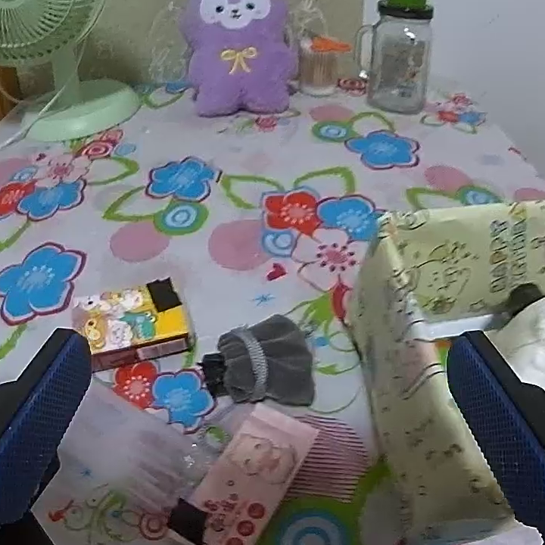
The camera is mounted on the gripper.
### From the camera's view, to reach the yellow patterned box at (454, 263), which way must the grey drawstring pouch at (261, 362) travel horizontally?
right

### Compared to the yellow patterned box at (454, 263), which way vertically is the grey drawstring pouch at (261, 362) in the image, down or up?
down

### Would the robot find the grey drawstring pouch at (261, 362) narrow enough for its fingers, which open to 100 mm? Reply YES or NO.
YES

